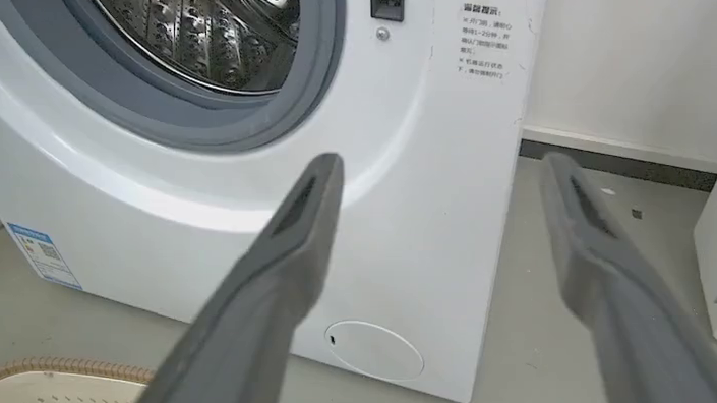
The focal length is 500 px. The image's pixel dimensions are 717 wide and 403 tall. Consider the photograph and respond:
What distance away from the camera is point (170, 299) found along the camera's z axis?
0.67 meters

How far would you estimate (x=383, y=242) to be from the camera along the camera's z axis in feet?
1.46

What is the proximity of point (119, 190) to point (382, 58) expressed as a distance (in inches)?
13.59

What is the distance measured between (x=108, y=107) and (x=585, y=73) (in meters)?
0.70

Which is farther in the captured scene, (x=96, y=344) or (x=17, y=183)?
(x=96, y=344)

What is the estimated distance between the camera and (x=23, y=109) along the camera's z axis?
1.778ft

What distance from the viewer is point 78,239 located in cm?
64.6

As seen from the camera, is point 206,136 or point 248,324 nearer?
point 248,324

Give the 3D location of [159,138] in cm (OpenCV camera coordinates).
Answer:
(-18.8, -6.2, 49.9)

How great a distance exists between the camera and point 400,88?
35.6 centimetres

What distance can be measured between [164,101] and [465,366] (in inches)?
16.16

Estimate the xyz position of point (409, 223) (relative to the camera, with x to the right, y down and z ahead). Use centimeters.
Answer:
(4.2, 1.7, 41.8)

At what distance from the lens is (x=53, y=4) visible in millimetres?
488

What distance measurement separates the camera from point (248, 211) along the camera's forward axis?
1.694 feet

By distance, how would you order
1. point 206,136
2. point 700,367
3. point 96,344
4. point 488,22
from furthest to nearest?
point 96,344
point 206,136
point 488,22
point 700,367

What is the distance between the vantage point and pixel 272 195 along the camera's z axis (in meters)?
0.49

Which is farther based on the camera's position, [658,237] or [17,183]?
[658,237]

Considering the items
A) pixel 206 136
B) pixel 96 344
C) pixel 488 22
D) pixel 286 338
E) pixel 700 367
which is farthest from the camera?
pixel 96 344

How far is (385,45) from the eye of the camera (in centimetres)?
33.8

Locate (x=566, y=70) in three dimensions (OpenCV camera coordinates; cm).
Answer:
(35.9, -22.6, 80.5)

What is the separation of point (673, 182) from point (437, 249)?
0.68 meters

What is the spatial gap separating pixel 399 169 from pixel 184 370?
31.8 centimetres

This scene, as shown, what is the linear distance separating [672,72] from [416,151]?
614 millimetres
